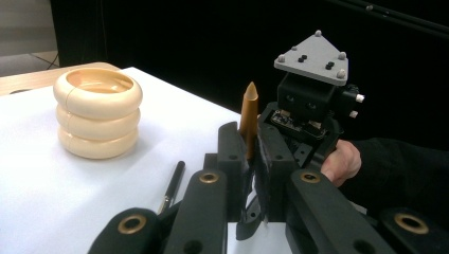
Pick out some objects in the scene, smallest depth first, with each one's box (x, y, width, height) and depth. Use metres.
cream ribbed cup: [53, 68, 89, 91], 0.271 m
black pen: [158, 161, 27, 53], 0.312 m

